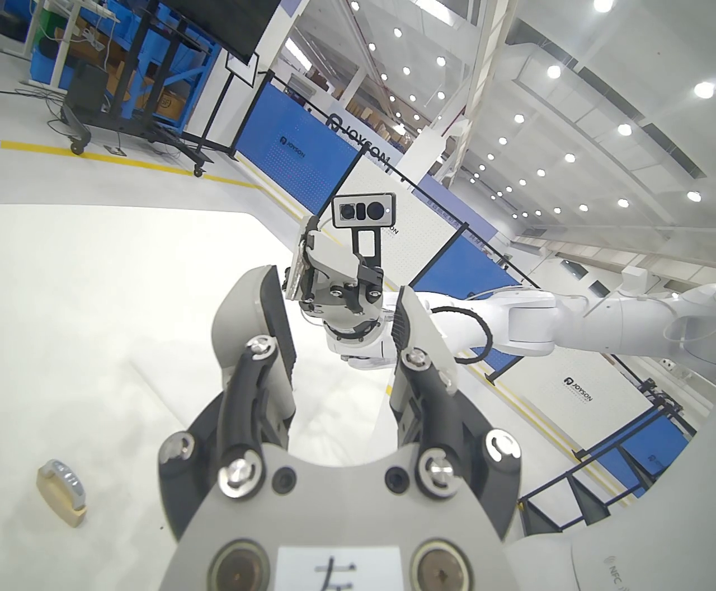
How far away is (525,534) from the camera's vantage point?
5.064 feet

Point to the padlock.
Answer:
(62, 492)

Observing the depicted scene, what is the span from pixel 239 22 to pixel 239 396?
2.957 meters

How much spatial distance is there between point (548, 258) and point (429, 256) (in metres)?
4.184

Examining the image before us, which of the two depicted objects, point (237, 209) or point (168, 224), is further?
point (237, 209)

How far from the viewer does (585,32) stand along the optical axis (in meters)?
2.563

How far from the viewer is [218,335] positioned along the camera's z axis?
3.92 inches

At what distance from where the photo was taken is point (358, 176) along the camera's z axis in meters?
3.062

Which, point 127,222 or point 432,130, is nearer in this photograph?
point 127,222

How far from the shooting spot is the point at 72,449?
8.06 inches

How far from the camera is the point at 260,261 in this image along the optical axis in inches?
24.72

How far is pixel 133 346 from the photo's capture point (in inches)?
11.86

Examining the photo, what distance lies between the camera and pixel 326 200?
3.238 metres

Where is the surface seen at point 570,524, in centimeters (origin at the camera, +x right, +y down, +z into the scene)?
(150.0, 153.7, 162.0)

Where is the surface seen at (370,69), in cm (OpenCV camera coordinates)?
(47.7, -471.9, 538.8)

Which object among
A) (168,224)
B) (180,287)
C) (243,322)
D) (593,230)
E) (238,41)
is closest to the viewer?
(243,322)

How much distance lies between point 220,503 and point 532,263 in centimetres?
691.6

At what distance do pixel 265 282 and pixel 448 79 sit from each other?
628.7cm
